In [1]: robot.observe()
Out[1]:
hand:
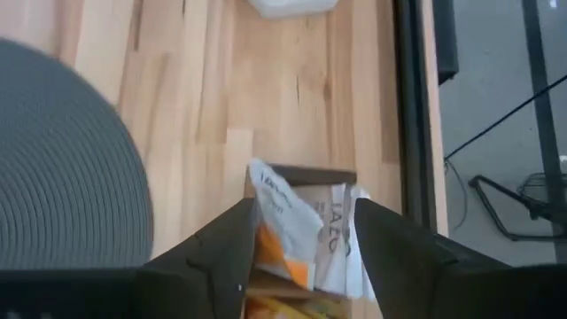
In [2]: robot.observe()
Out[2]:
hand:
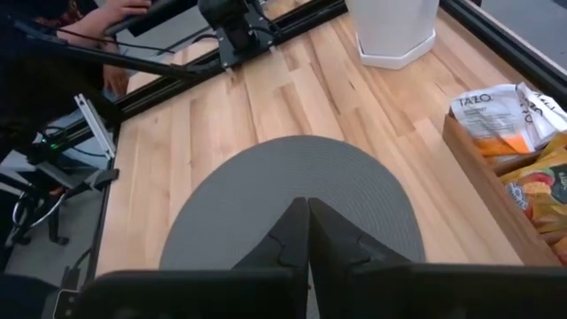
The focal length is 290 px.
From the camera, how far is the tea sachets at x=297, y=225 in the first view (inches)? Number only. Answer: 6.4
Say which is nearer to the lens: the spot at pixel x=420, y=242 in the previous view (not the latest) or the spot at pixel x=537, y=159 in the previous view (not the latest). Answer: spot at pixel x=420, y=242 in the previous view (not the latest)
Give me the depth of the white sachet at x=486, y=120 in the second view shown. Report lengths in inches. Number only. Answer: 12.1
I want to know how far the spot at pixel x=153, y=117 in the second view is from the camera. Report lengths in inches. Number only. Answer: 26.1
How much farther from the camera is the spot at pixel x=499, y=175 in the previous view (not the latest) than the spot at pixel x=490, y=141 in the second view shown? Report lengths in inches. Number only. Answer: 31.2
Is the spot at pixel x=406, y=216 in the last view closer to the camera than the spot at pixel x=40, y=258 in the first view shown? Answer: nope
